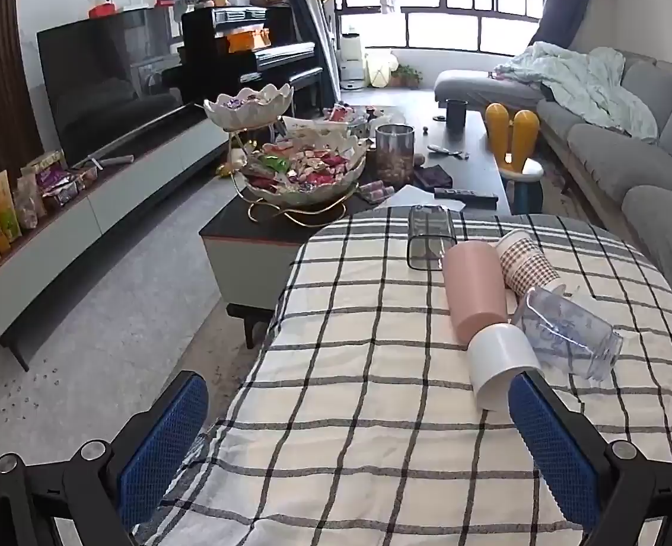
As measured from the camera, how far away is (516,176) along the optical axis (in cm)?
131.3

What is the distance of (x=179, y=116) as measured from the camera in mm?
2046

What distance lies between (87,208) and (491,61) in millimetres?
4630

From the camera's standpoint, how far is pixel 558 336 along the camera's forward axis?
0.318 meters

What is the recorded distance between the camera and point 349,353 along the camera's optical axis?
1.273ft

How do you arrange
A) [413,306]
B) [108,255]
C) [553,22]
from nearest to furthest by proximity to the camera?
[413,306] → [108,255] → [553,22]

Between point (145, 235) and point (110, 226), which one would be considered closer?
point (110, 226)

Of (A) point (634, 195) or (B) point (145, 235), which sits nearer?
(A) point (634, 195)

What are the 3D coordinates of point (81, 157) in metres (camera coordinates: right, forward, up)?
(-1.263, 1.411, 0.557)

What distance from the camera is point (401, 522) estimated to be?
0.240 m

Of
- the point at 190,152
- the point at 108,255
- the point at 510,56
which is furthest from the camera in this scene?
the point at 510,56

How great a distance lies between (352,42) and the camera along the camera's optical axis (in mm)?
4026

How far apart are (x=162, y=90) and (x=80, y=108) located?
0.712 meters

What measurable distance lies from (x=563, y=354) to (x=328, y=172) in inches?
24.09

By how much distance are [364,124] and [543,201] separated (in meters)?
1.081

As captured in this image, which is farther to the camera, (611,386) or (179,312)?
(179,312)

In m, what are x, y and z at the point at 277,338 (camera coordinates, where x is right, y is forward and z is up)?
(-0.068, 0.418, -0.076)

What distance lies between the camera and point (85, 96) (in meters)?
1.351

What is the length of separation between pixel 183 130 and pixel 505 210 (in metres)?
1.735

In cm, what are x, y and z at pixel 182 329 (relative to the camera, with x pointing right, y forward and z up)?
(-51.3, 113.6, -18.9)

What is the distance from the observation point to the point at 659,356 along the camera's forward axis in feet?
1.026

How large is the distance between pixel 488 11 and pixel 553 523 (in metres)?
4.999

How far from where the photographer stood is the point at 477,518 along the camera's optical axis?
232 millimetres
